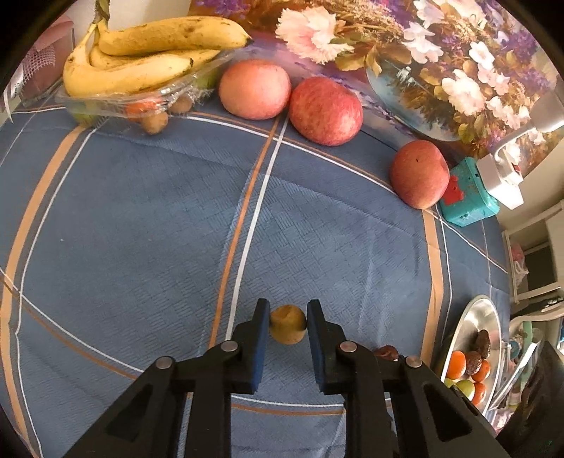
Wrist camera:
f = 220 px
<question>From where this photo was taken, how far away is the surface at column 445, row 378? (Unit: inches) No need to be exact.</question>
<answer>6 inches.</answer>
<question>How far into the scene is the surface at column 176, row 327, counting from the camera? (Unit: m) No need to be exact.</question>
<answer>0.12 meters.</answer>
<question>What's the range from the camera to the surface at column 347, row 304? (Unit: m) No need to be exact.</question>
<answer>0.16 meters.</answer>
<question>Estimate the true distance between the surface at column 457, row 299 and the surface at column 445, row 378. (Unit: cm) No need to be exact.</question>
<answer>10 centimeters.</answer>
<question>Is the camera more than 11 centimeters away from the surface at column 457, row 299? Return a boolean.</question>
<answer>True</answer>
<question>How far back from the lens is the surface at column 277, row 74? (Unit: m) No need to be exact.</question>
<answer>0.16 meters.</answer>
